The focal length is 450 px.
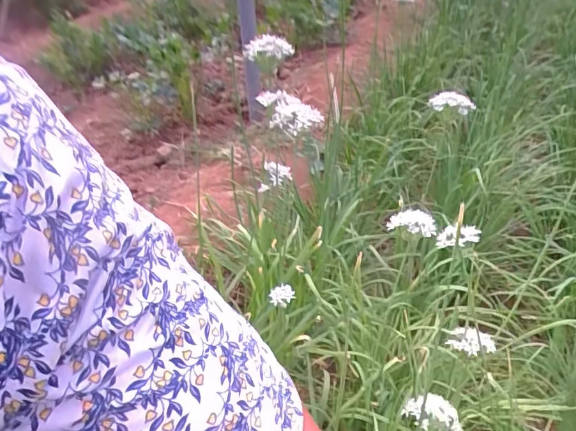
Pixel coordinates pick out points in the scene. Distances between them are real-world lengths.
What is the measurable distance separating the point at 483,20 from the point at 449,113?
97.2cm

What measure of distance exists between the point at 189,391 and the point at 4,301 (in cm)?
9.0

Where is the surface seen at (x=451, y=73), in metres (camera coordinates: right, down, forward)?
(0.456, -0.397, 1.246)

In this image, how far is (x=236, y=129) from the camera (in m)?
1.287

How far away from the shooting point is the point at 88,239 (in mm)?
185

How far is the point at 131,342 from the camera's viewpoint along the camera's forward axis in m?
0.205

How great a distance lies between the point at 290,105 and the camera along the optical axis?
13.79 inches

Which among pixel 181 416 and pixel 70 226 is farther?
pixel 181 416

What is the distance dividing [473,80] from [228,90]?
2.442 ft

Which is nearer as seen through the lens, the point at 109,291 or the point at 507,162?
the point at 109,291

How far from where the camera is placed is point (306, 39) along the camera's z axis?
5.065 feet

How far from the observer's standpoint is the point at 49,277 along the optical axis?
17.8 cm

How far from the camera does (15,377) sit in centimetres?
17.7

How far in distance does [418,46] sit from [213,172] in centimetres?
70.8

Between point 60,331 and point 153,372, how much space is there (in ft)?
0.161

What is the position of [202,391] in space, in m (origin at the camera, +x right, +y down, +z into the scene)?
(-0.042, 0.086, 0.218)

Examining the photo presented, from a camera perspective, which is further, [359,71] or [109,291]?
[359,71]

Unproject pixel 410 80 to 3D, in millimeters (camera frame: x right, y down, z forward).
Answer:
(340, -377, 1245)

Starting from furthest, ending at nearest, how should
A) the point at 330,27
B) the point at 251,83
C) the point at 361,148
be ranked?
the point at 330,27, the point at 251,83, the point at 361,148

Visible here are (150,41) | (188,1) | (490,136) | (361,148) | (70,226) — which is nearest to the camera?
(70,226)

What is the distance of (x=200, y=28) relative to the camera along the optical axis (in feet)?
5.479

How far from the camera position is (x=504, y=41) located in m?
1.526

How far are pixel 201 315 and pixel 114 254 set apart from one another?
59 mm
